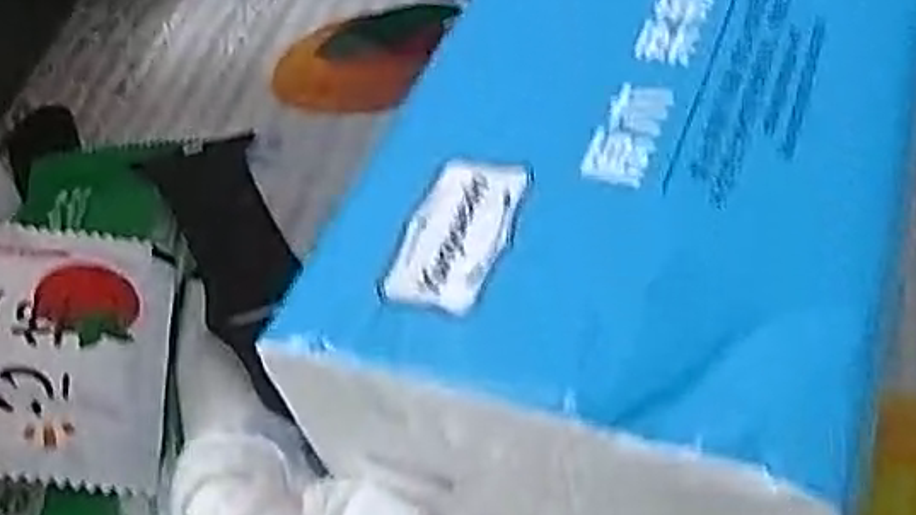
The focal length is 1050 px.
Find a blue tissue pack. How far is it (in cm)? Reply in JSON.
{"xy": [592, 309], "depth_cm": 14.3}
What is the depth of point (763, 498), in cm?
13.1
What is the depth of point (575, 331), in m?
0.142
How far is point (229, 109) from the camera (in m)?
0.268
